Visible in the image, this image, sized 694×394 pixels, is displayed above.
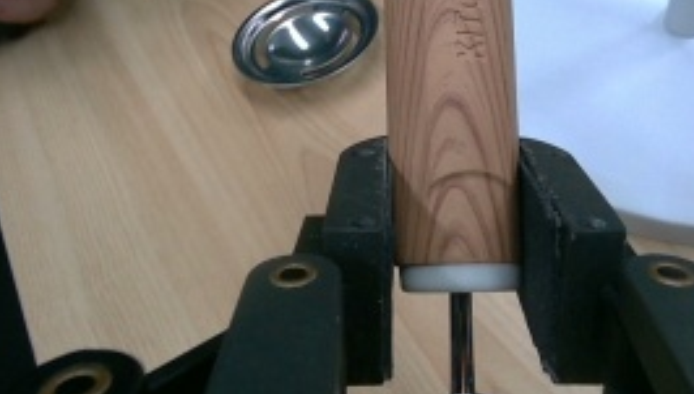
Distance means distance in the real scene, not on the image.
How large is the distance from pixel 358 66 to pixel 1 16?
0.20m

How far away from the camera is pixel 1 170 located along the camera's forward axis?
292 mm

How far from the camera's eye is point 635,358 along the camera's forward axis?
0.223 feet

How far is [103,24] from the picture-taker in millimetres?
343

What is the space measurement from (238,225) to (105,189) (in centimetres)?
7.2

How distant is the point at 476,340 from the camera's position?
0.615 feet

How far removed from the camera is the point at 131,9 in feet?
1.14

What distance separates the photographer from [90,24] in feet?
1.14

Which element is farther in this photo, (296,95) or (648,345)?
(296,95)

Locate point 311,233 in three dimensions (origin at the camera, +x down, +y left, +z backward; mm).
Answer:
(6, 5, -91)

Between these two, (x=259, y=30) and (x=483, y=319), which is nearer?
(x=483, y=319)

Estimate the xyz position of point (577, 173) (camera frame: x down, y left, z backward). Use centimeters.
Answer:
(-0.4, -3.7, -8.6)

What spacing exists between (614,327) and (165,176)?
0.737 feet

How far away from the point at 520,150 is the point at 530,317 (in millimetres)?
29

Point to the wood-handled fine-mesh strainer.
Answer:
(450, 53)

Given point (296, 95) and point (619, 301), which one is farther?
point (296, 95)

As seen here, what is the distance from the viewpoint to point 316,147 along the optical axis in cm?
25.1

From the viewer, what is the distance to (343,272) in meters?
0.08
